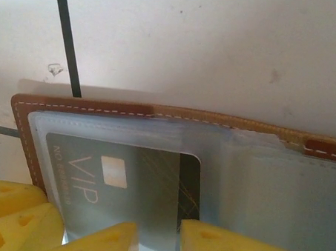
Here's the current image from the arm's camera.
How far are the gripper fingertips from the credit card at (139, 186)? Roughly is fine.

About 2 centimetres straight-line.

